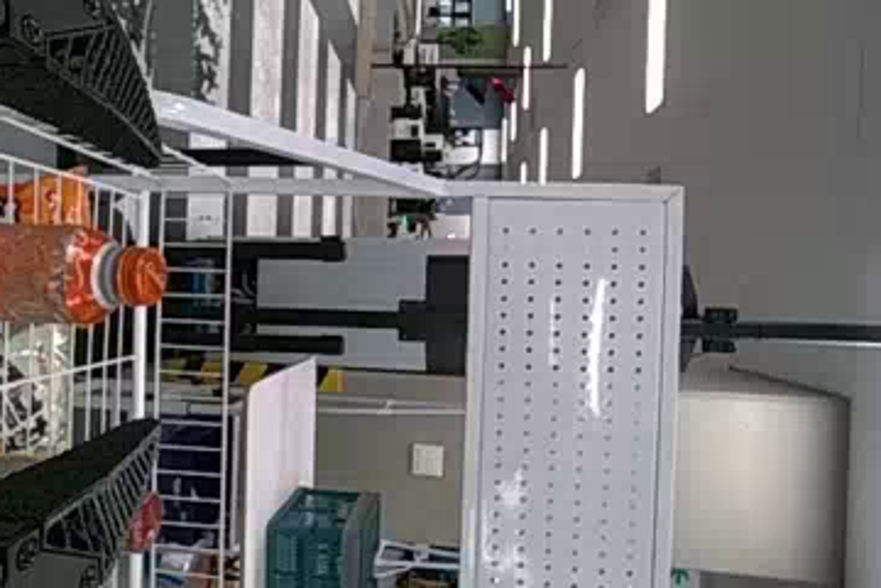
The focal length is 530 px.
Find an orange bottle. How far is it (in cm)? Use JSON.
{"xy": [23, 275], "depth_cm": 31.9}
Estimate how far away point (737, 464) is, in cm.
196.5
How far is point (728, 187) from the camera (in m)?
2.808
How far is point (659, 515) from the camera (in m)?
0.493
